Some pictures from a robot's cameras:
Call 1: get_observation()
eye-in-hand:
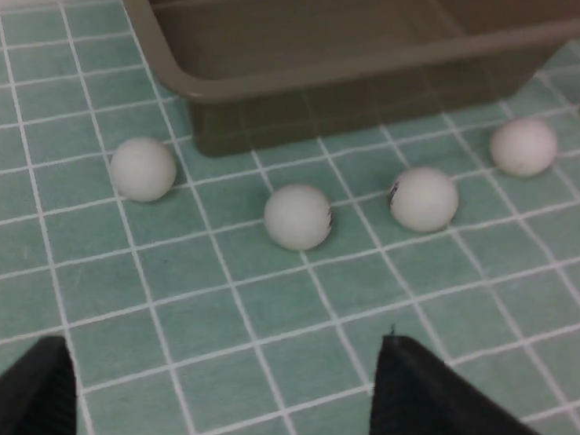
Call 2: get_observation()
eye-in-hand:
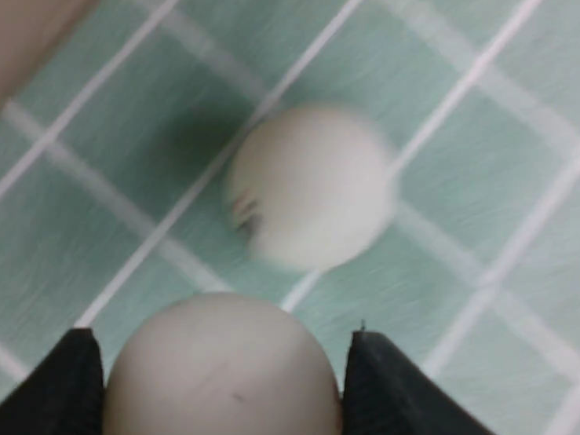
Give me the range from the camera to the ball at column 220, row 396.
103 millimetres or so.

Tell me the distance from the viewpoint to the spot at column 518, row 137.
I'd estimate 212 millimetres.

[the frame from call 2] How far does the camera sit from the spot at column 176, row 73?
It's roughly 192 millimetres from the lens.

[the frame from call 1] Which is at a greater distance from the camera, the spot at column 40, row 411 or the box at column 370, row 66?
The farther one is the box at column 370, row 66.

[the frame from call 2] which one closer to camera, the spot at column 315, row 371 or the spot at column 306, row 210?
The spot at column 315, row 371.

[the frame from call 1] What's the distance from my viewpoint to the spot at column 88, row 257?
Around 400 millimetres.

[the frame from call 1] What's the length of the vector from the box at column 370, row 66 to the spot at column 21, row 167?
Looks like 223 millimetres.

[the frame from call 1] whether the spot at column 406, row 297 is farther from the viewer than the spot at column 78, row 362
yes

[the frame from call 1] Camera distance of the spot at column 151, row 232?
Depth: 419 millimetres.

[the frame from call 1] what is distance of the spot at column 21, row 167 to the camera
433 millimetres from the camera.

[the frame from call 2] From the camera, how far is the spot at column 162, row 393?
Maybe 104 millimetres.

